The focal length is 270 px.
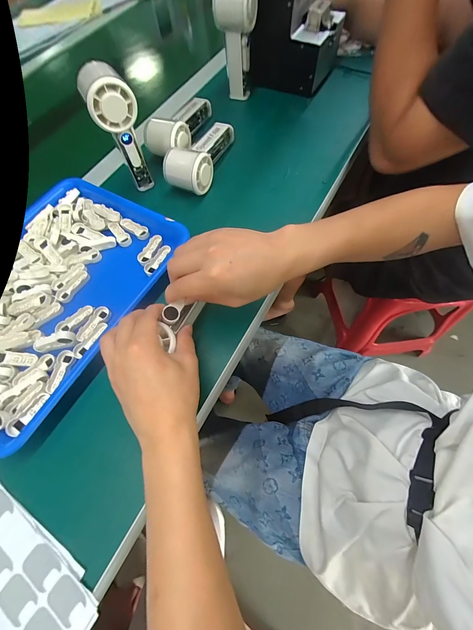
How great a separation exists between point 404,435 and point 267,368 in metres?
0.235

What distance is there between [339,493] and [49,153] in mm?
850

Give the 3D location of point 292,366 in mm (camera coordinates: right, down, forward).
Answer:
(101, 93, 491)

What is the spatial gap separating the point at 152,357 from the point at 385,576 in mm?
367

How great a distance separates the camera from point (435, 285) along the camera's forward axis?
56.5cm

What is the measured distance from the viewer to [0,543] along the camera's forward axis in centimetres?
25.6

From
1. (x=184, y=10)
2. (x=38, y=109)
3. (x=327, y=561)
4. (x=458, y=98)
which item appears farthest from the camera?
(x=184, y=10)

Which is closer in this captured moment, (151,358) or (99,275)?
(151,358)

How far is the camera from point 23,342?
32.8cm

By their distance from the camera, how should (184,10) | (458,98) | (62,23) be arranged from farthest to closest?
(184,10), (62,23), (458,98)

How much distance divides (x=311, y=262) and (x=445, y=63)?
10.94 inches

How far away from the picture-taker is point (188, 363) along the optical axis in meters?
0.250

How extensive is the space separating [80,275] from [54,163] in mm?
423

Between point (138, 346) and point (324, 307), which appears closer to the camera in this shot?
point (138, 346)

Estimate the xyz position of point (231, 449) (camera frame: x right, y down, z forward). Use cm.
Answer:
(-0.9, 23.3, 46.9)

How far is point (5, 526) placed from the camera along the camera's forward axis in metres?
0.261

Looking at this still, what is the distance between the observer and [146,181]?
0.442 m

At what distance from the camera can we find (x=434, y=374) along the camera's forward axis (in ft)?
3.365

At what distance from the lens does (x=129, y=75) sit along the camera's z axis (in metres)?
1.160

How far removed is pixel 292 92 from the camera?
1.760ft

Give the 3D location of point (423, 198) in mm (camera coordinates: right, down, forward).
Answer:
(203, -127, 295)

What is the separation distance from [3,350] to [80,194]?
26.2 centimetres

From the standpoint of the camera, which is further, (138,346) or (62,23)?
(62,23)
